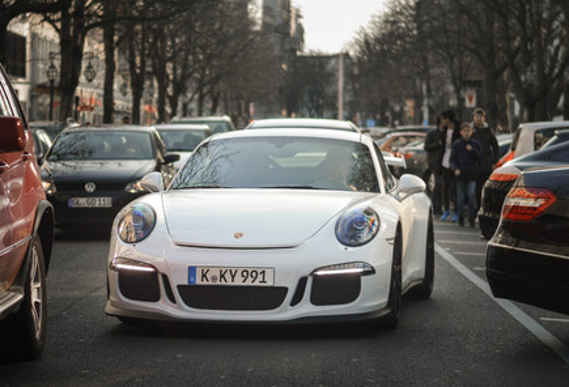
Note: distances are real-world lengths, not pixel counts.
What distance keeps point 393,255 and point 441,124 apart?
15327 millimetres

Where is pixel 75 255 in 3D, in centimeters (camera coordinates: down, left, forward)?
(70, 237, 1600)

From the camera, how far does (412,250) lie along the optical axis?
10.7m

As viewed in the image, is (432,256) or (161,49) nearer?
(432,256)

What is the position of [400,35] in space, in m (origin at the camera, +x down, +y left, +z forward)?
(-6.60, -4.88, 59.74)

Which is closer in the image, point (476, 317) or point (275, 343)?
point (275, 343)

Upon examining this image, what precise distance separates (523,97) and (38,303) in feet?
131

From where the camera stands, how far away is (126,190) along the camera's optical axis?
18447 millimetres

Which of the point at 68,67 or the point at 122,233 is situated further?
the point at 68,67

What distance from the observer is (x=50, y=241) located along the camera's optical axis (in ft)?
28.4

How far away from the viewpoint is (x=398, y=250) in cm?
947

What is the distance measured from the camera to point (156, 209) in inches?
365

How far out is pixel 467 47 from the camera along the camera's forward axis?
160 feet

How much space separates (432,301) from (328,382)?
14.2 ft

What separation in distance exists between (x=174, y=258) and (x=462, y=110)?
66950mm

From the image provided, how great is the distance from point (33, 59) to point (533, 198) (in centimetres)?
6383

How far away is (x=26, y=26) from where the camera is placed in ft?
249

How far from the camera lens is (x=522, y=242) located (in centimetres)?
846

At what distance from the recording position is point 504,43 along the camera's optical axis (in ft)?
170

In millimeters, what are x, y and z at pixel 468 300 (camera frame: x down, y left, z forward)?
(882, -1526, 11756)

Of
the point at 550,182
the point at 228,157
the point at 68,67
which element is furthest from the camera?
the point at 68,67

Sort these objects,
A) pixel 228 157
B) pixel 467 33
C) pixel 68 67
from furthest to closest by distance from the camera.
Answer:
pixel 467 33 > pixel 68 67 > pixel 228 157

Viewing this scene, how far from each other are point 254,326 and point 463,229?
1372cm
